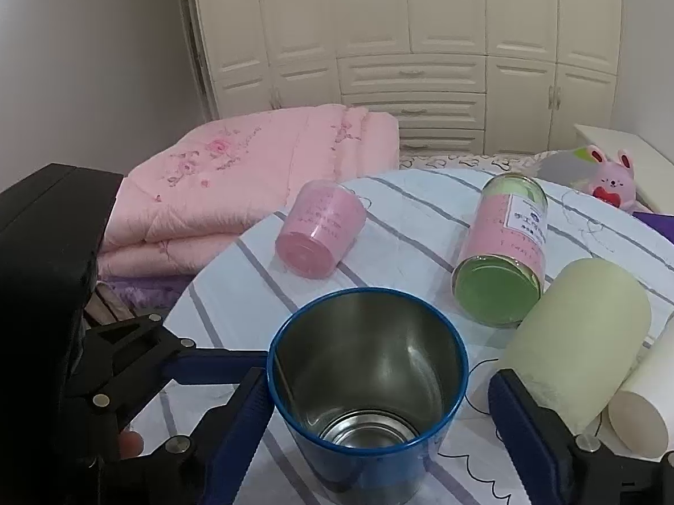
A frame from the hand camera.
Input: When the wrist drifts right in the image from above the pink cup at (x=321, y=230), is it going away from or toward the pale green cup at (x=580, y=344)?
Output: toward
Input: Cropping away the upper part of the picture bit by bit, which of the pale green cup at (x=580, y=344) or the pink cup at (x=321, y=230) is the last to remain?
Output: the pale green cup
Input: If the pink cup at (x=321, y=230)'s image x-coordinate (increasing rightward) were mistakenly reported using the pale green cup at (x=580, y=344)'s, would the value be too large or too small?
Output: too large
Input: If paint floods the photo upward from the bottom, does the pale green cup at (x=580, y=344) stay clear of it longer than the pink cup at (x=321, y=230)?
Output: no
